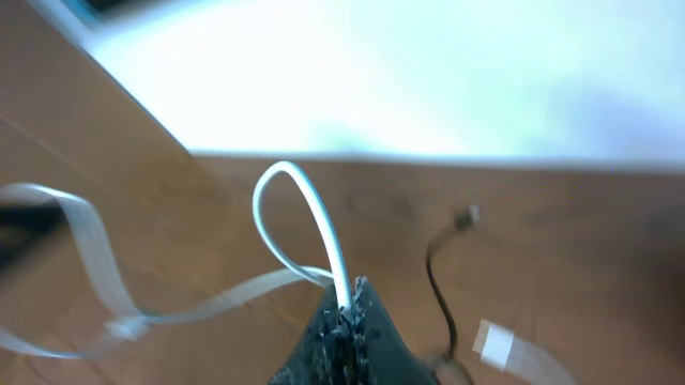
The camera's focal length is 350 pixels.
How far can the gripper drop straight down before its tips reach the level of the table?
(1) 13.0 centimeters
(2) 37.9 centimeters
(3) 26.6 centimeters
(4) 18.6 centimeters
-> 2
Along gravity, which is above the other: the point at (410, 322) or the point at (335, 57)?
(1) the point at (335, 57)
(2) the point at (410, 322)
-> 1
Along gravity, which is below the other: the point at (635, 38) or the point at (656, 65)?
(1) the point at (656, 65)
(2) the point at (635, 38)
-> 1
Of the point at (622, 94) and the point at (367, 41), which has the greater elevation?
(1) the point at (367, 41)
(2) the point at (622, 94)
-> 1
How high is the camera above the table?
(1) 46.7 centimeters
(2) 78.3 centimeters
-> 1
